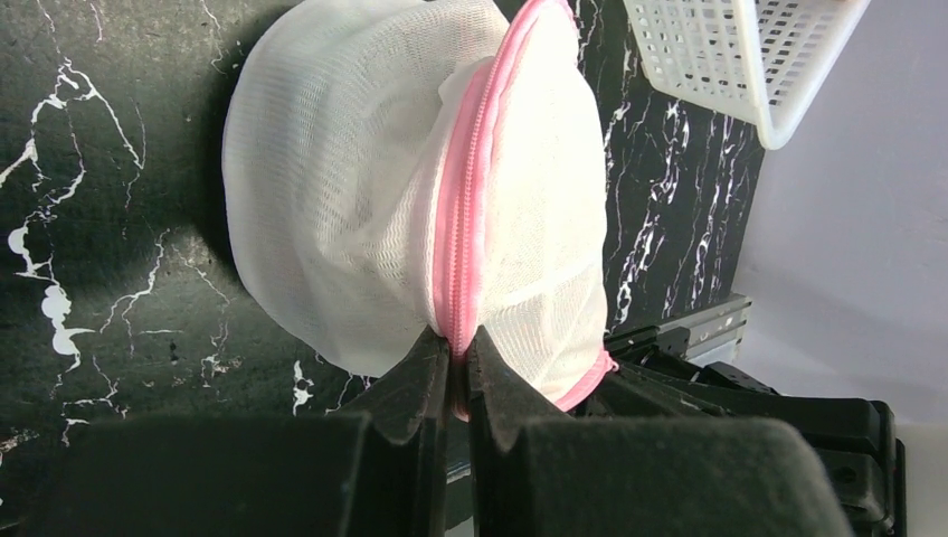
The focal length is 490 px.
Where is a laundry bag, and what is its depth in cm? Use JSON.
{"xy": [462, 220], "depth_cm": 11.5}
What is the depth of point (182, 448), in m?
0.032
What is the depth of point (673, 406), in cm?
22.9
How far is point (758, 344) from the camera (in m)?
0.684
